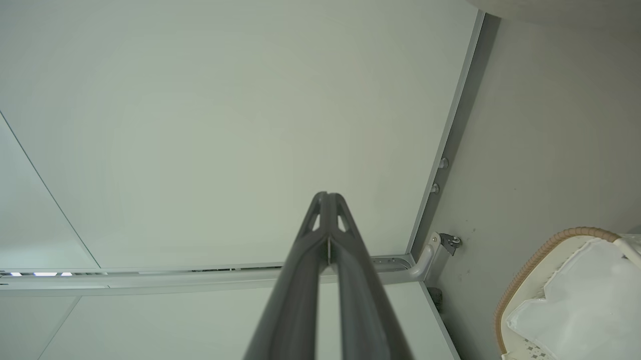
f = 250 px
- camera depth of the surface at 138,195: 0.716 meters.
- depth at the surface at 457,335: 0.767 meters.
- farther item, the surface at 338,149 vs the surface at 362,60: The surface at 338,149.
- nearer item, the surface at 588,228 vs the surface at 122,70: The surface at 588,228.
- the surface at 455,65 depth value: 0.609 meters.
